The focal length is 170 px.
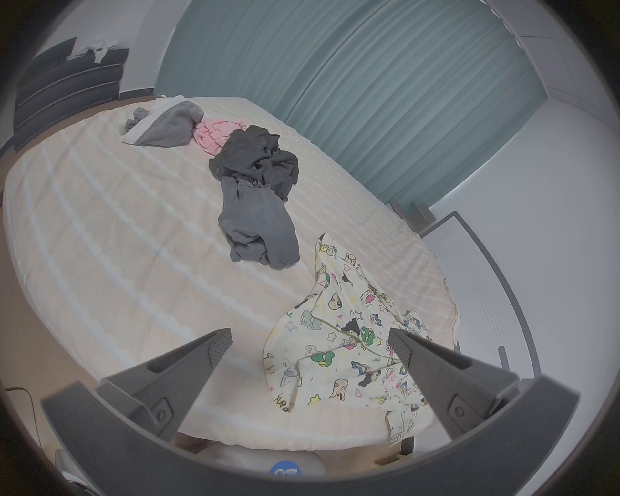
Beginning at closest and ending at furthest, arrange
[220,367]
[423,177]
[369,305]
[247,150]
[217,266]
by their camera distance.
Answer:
1. [220,367]
2. [217,266]
3. [247,150]
4. [369,305]
5. [423,177]

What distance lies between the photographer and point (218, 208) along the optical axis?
0.330 metres

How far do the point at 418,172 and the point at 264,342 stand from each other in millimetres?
1847

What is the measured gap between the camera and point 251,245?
293 mm

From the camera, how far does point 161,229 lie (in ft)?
0.756

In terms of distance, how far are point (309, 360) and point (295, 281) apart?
6.14 inches

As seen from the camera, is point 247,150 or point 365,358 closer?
point 365,358

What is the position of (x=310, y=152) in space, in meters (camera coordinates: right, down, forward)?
(0.009, -0.593, 0.951)

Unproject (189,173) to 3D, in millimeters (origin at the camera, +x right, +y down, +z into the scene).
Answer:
(-287, -180, 329)

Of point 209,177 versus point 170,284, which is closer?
point 170,284

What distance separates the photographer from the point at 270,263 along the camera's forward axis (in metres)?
0.336

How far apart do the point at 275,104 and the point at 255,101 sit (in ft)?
0.648

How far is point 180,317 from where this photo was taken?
187 millimetres

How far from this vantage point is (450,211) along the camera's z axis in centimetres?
127.9

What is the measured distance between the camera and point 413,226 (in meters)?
1.548

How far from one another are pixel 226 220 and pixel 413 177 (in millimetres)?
1778

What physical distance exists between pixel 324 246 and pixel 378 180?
141.4cm

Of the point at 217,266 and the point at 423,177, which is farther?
the point at 423,177

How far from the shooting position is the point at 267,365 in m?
0.219

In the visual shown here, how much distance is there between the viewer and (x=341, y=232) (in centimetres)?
58.2

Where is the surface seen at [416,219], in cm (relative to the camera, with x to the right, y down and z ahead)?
(111.0, -29.8, 155.0)

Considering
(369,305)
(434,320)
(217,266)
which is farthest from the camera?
(434,320)

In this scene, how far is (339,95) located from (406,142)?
2.343 ft
